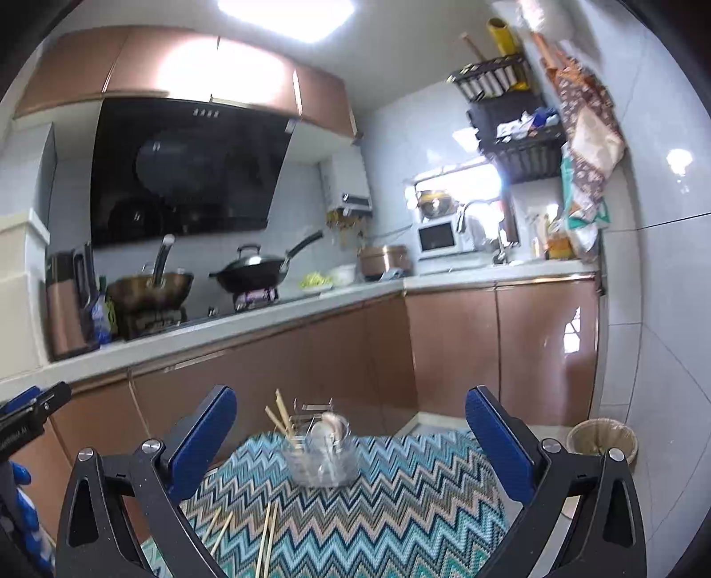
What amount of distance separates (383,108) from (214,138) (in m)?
1.507

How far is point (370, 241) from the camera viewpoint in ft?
6.610

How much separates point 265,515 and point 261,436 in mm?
315

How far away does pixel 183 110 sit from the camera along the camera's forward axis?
2.190 feet

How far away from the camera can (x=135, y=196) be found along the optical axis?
73.1 cm

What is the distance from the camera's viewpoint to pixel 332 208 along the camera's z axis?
168.9cm

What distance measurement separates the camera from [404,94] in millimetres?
1558

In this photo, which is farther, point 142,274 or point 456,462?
point 142,274

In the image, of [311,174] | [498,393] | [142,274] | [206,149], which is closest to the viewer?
[142,274]

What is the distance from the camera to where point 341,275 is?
60.63 inches

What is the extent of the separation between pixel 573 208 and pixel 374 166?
1.613m

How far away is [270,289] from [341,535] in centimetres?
90.7

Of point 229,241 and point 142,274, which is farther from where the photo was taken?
point 229,241

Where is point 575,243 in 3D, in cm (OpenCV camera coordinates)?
(77.6, -22.8, 69.1)

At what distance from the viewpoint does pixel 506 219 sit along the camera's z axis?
1.343 m

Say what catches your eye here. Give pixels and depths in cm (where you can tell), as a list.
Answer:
- zigzag cloth (400, 503): 38.4 cm
- wire utensil basket (322, 458)
- woven waste bin (602, 438)

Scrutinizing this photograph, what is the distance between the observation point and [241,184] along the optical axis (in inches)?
41.05

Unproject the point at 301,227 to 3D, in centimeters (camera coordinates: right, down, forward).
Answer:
(-30.5, -49.5, 158.8)
